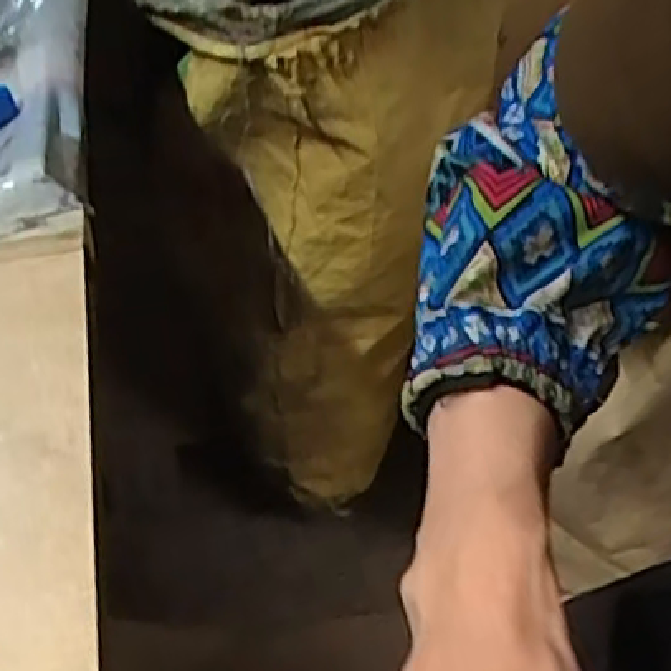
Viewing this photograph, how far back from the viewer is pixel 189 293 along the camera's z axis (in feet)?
3.640

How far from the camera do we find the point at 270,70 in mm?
733

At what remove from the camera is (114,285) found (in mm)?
1062

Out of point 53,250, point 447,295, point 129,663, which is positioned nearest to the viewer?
point 447,295

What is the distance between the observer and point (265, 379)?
1008 mm

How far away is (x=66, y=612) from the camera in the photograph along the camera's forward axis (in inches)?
12.72

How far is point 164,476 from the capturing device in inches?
49.81

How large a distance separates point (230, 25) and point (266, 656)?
680 millimetres

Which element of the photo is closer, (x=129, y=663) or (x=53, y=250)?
(x=53, y=250)

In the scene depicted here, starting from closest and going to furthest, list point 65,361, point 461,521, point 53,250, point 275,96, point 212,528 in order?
point 461,521, point 65,361, point 53,250, point 275,96, point 212,528

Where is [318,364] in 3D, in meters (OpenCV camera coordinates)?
(-0.018, 0.030, 1.012)

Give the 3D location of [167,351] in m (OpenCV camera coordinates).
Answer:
(-0.203, 0.018, 1.165)

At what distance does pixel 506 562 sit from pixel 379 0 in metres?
0.533

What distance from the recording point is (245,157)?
2.847 feet

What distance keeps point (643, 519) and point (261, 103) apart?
551mm

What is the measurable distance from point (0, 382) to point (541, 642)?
0.795ft

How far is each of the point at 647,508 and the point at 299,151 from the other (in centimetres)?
48.9

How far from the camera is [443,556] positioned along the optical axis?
0.316 m

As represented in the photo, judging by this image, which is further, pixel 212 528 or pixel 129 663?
pixel 212 528

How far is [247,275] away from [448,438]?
0.603m

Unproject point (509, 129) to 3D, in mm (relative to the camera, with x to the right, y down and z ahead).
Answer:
(71, -84, 389)

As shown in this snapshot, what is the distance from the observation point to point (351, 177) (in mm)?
838
